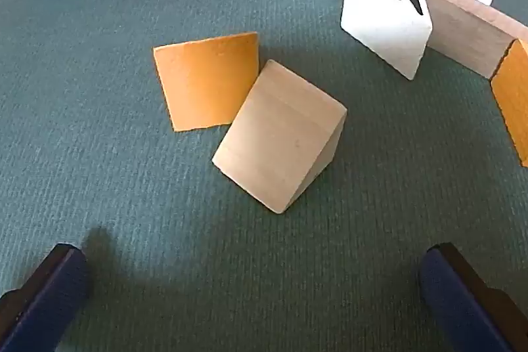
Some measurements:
width of the orange block at (207, 79): 3.0 centimeters
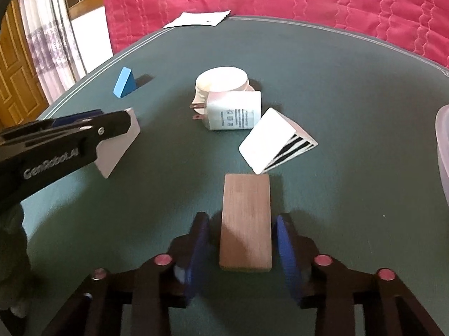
width of the wooden block at (245, 250): 2.7 centimeters
